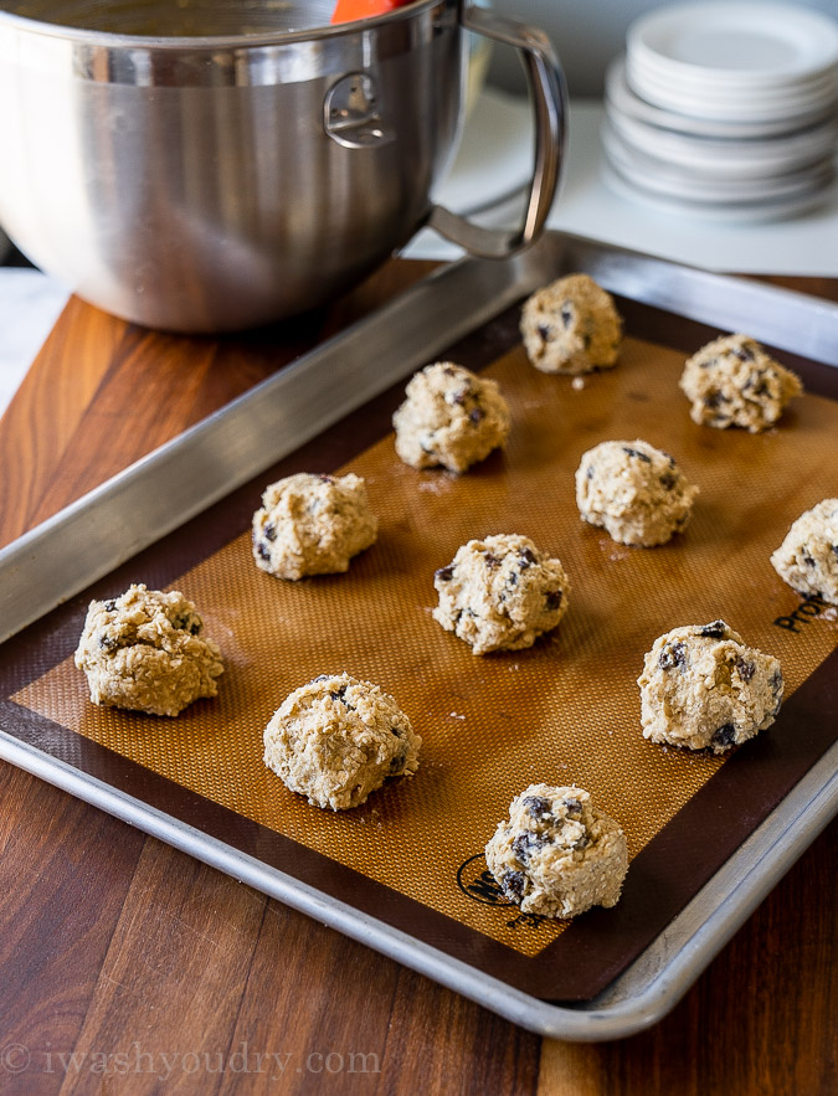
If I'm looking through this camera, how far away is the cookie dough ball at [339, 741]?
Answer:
564 millimetres
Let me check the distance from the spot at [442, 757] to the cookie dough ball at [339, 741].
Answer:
39 millimetres
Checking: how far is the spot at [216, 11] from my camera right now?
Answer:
746 millimetres
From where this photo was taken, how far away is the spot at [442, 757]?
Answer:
587 millimetres
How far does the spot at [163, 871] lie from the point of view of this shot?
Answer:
552 millimetres
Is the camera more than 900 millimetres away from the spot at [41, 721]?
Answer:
No
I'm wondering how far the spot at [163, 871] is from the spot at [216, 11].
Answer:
362 millimetres
